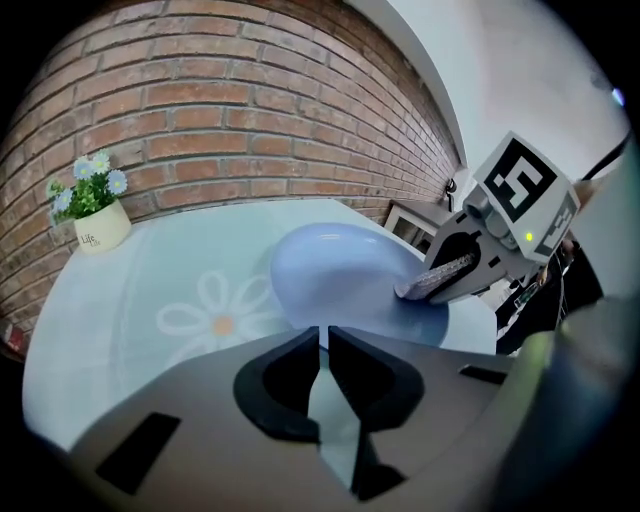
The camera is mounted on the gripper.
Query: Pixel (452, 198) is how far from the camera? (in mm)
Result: 1499 mm
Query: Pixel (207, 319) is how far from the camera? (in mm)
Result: 128 mm
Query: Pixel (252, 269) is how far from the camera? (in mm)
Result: 197 mm
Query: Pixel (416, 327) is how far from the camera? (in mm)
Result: 155 mm
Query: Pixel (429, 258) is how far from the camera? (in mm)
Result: 175 mm
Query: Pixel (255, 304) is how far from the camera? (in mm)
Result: 156 mm
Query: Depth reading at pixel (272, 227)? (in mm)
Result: 295 mm
